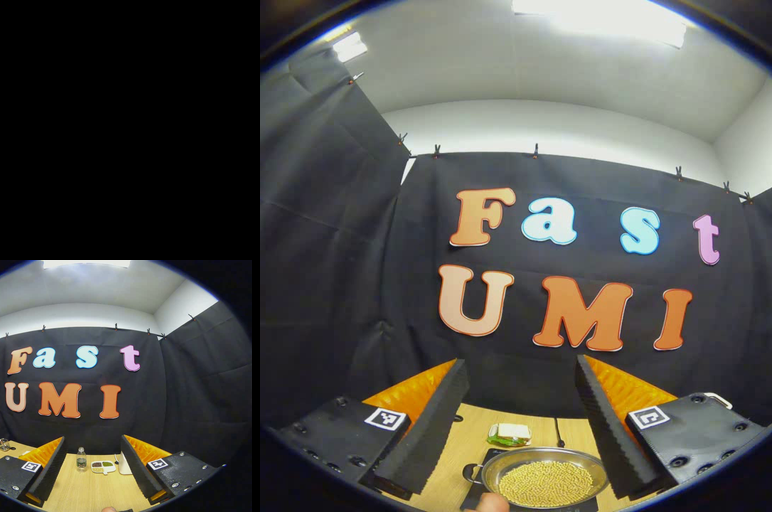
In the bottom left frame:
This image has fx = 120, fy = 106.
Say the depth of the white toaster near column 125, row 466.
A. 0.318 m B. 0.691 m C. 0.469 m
C.
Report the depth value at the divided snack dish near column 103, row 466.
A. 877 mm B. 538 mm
B.
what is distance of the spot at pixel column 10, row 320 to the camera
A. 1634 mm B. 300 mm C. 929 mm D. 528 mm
C.
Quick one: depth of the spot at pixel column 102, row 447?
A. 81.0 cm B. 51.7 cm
A.
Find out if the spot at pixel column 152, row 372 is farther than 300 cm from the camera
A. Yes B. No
B.
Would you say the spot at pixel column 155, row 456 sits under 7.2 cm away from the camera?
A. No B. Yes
A.
